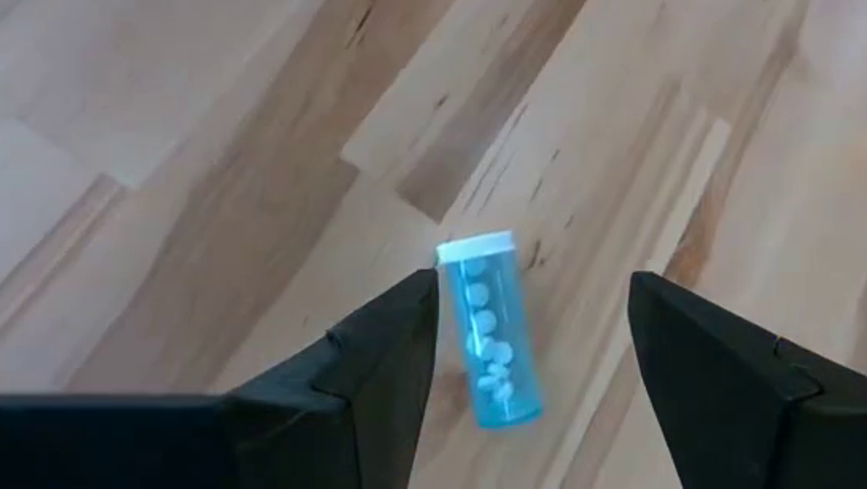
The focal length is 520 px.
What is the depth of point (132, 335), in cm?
15.9
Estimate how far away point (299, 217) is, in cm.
17.8
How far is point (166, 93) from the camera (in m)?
0.172
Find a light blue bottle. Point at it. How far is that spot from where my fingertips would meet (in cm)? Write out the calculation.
Where the fingertips would meet: pixel (544, 296), depth ~ 11.0 cm
Light blue bottle: pixel (478, 258), depth ~ 18.3 cm
Forward = object depth - fingertip depth = 18.3 - 11.0 = 7.3 cm
Right of the fingertips ~ -1.7 cm
Down from the fingertips ~ -0.1 cm
Total distance = sqrt(forward**2 + right**2 + down**2) = sqrt(7.3**2 + (-1.7)**2 + (-0.1)**2) = 7.5 cm
